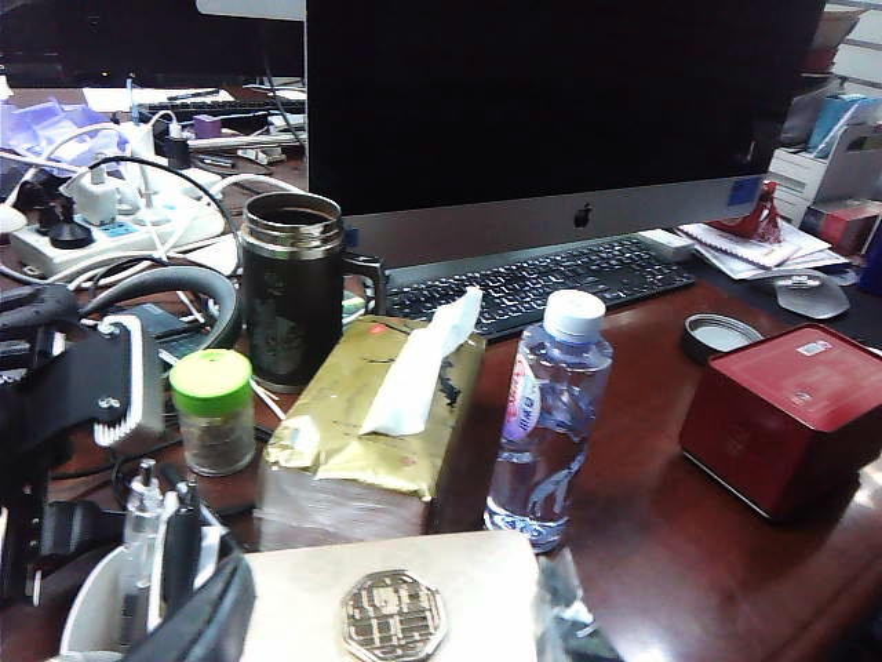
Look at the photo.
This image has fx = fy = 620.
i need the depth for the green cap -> Roughly 42.4cm.
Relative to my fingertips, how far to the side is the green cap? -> I'd say 15.8cm left.
